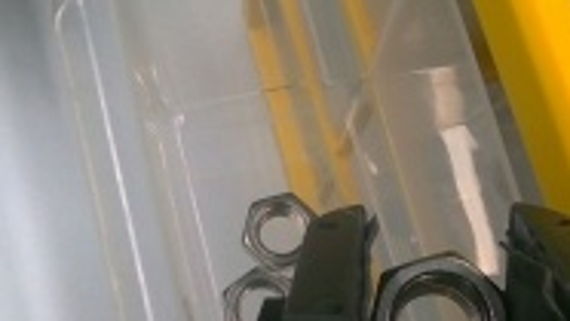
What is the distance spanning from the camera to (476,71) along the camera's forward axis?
0.146 m

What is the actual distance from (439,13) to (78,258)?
12.27 inches

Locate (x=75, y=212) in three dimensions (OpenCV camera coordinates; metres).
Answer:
(-0.123, 0.032, 0.419)

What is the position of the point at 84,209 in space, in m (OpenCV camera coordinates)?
(-0.118, 0.030, 0.420)

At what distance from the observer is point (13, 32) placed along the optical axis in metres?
0.451

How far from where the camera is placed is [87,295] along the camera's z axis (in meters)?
0.405

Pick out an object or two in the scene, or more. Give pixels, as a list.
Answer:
- pulled-out clear drawer (191, 81)

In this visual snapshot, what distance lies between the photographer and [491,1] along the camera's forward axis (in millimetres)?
126

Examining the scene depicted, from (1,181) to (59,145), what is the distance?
3.9 centimetres

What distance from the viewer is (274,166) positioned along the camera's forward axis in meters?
0.423

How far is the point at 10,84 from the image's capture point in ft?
1.446

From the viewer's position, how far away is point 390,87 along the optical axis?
0.202m

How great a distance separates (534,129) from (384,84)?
0.283ft

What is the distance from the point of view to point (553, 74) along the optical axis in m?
0.114
